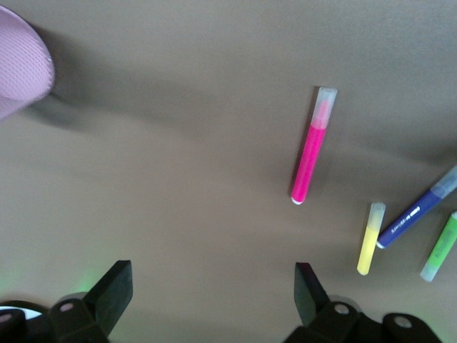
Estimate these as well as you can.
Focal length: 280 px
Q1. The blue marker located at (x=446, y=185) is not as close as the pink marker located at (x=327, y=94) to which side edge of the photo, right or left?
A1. Left.

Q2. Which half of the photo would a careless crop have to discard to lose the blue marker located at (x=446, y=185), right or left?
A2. Right.

